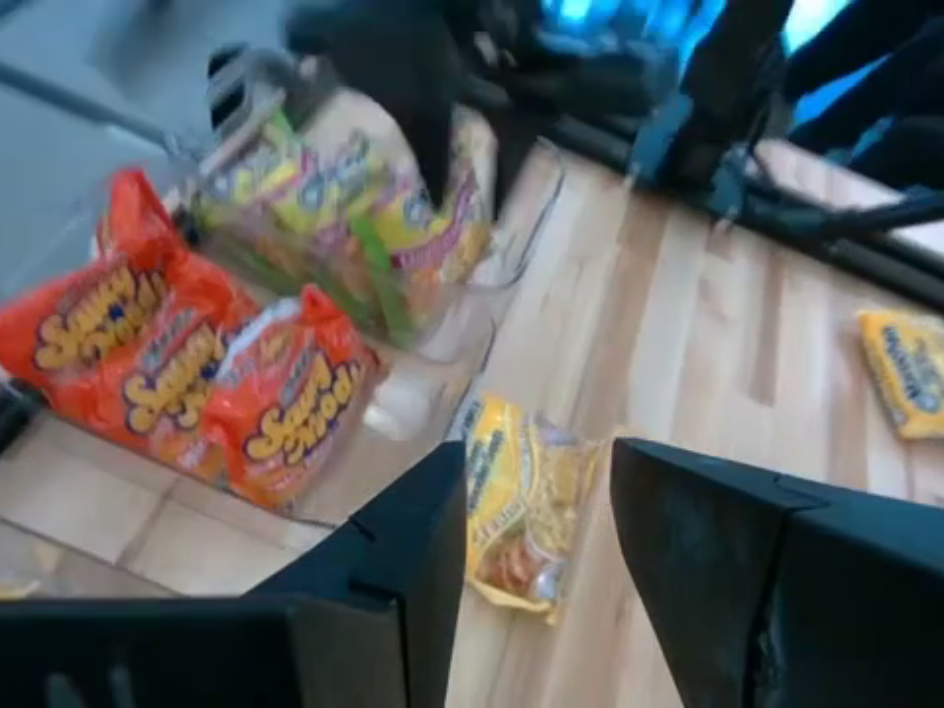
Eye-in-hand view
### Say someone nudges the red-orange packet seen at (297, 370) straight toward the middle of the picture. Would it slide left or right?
right

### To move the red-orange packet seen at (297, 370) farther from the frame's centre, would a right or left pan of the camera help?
right

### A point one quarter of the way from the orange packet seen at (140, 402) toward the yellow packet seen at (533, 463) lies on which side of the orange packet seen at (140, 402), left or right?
right

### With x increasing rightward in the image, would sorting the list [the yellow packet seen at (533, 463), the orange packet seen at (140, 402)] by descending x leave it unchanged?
yes

